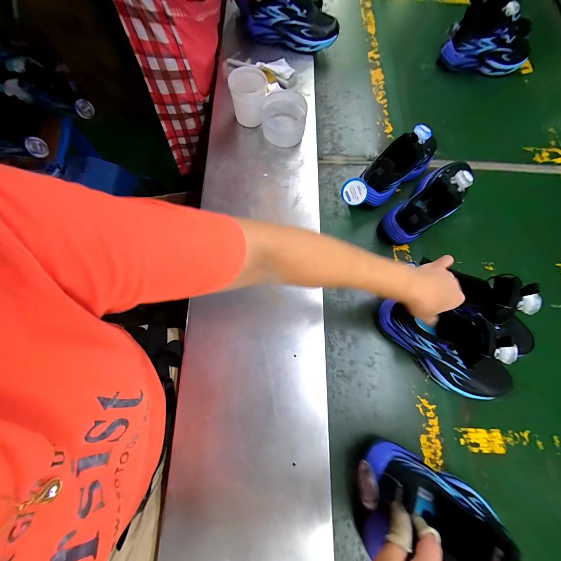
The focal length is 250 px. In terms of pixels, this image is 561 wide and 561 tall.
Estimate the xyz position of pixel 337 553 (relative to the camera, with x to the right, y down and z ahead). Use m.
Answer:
(0.081, 0.392, 0.355)

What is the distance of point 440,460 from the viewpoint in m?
0.396

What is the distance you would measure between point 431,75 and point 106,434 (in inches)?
38.92

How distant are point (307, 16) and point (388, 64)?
0.786 feet

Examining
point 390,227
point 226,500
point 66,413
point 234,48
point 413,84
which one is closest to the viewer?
point 66,413

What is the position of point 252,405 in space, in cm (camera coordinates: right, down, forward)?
(-4.5, 19.8, 39.3)

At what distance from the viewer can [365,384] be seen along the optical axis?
0.427 meters

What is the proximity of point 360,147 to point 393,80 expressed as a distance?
0.247 m

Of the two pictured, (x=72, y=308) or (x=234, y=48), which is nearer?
(x=72, y=308)

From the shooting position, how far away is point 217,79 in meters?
0.617

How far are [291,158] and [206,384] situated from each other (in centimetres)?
48.2

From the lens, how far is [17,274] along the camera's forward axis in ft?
0.372

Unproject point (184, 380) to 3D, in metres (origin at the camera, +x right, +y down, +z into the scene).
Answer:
(-0.157, 0.164, 0.403)

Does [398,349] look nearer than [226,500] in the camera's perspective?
No

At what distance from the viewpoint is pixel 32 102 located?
714 mm

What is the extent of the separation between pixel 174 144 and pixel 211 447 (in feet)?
2.448

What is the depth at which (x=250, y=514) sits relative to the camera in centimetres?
35.8

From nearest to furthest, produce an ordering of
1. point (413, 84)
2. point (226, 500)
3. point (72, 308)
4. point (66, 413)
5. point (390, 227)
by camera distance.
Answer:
1. point (72, 308)
2. point (66, 413)
3. point (226, 500)
4. point (390, 227)
5. point (413, 84)

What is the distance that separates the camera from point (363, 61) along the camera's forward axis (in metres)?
0.663

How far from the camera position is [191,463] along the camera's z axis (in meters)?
0.382

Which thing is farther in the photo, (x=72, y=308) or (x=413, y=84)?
(x=413, y=84)

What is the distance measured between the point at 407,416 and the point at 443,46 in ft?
3.004

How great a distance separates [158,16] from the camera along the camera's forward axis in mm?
475
